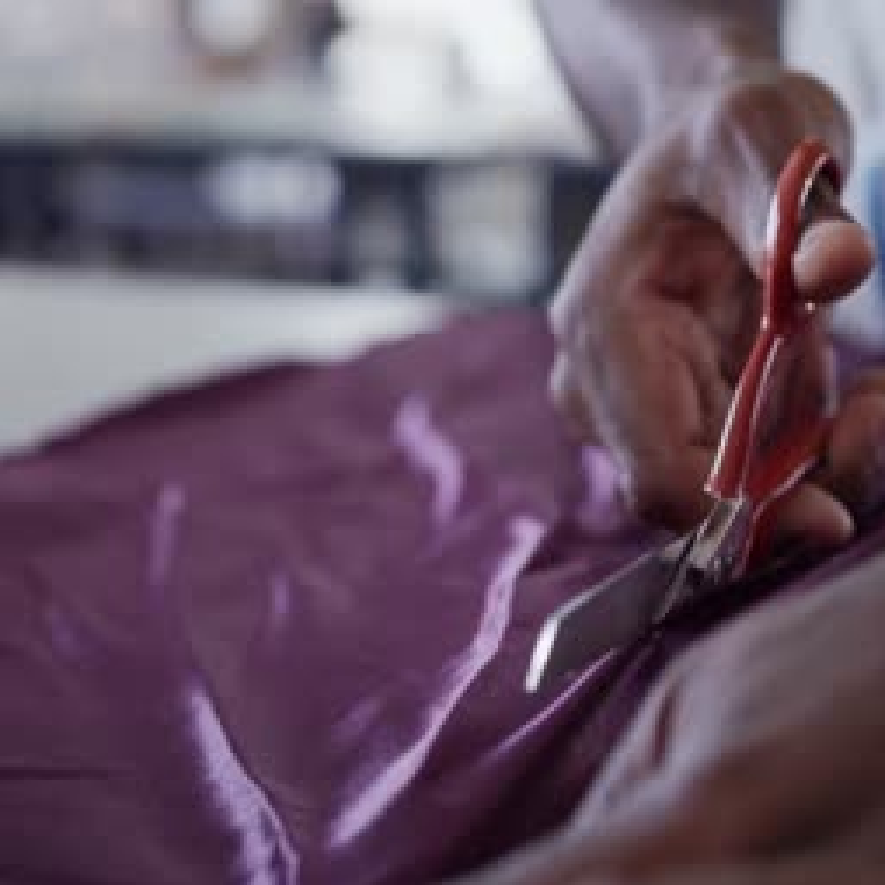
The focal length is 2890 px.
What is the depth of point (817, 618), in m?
0.668
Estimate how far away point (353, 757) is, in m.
0.799
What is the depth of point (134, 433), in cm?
112.8
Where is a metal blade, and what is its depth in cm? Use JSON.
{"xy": [601, 618], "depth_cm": 79.7}
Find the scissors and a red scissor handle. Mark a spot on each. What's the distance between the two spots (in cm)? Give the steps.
Scissors: at (733, 468), depth ≈ 87.0 cm
Red scissor handle: at (768, 350), depth ≈ 90.1 cm
Offset in the image plane ≈ 3.9 cm
Depth offset = 90.1 - 87.0 = 3.1 cm
Total distance = √(offset in the image plane² + depth offset²) = √(3.9² + 3.1²) = 5.0 cm
